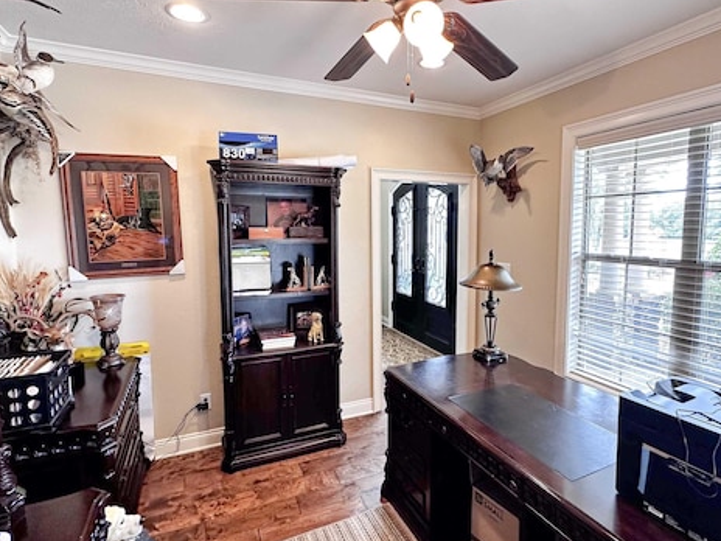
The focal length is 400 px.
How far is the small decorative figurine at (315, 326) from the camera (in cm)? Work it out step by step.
Edge pixels: (314, 311), (315, 344)
Real size ≈ 23.6 cm
Size in the image = √((315 - 314)² + (344 - 311)²) = 33 px
Depth = focal length · real size / size in the image = 400 · 23.6 / 33 = 286.1 cm
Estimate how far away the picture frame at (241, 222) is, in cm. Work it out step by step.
Edge pixels: (240, 204), (240, 239)
Real size ≈ 24.2 cm
Size in the image = 239 - 204 = 35 px
Depth = focal length · real size / size in the image = 400 · 24.2 / 35 = 276.6 cm
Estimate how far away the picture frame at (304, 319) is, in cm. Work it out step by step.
Edge pixels: (286, 317), (330, 317)
Real size ≈ 33.2 cm
Size in the image = 330 - 286 = 44 px
Depth = focal length · real size / size in the image = 400 · 33.2 / 44 = 301.8 cm
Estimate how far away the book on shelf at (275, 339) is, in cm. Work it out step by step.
Edge pixels: (260, 341), (296, 339)
Real size ≈ 24.6 cm
Size in the image = √((296 - 260)² + (341 - 339)²) = 36 px
Depth = focal length · real size / size in the image = 400 · 24.6 / 36 = 273.3 cm
